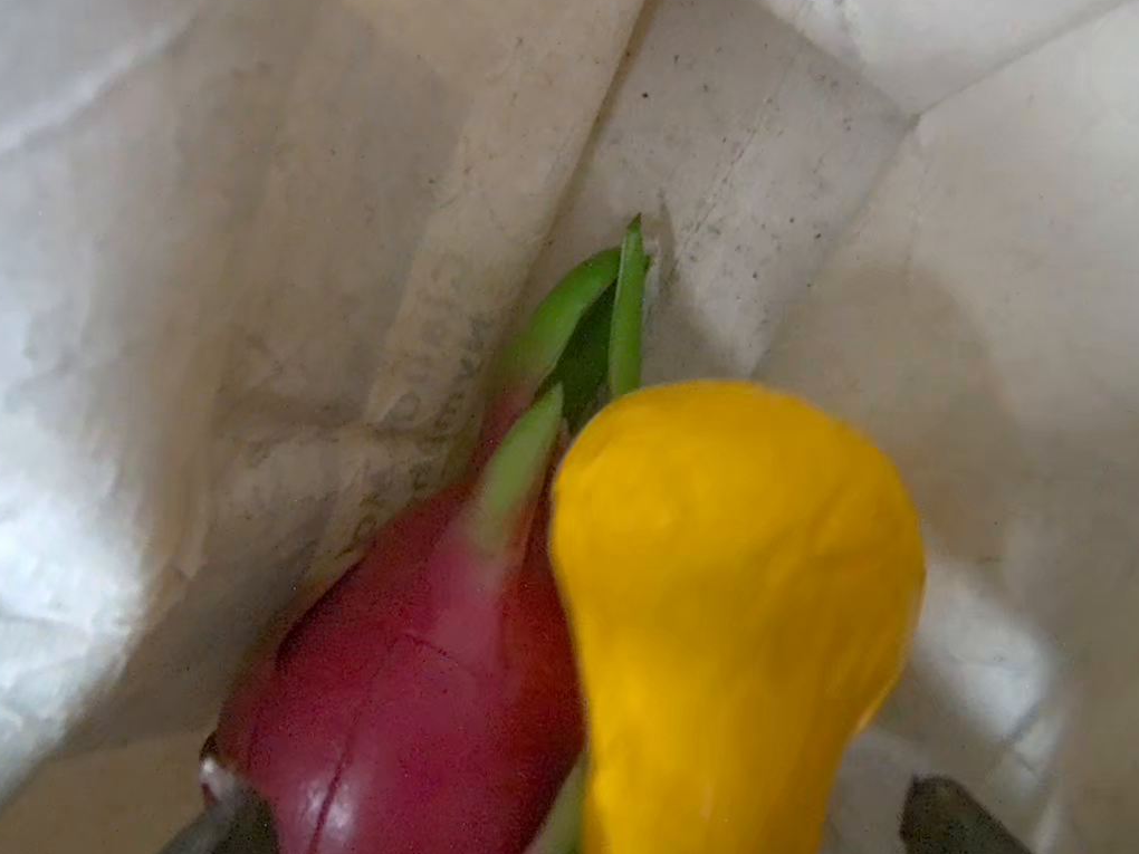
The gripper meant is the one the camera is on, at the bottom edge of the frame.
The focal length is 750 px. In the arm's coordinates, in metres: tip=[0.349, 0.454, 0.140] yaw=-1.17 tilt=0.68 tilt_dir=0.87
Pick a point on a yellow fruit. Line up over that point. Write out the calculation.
Yellow fruit: pixel (728, 662)
Where the gripper would land: (611, 789)
Gap right in the image ~ 0.016 m
Gap up in the image ~ 0.017 m
Image right, in the arm's axes = (cos(yaw), sin(yaw)) = (cos(-1.17), sin(-1.17)) = (0.390, -0.921)
Image up, in the arm's axes = (-sin(yaw), cos(yaw)) = (0.921, 0.390)
Move = gap right * image right + gap up * image up = 0.016 * (0.390, -0.921) + 0.017 * (0.921, 0.390) = (0.022, -0.008) m
New position = tip + move = (0.349, 0.454) + (0.022, -0.008) = (0.371, 0.446) m
Distance to move = sqrt(0.022**2 + (-0.008)**2) = 0.023 m
Lined up already (within 0.02 m)? 0.023 >= 0.02, so no
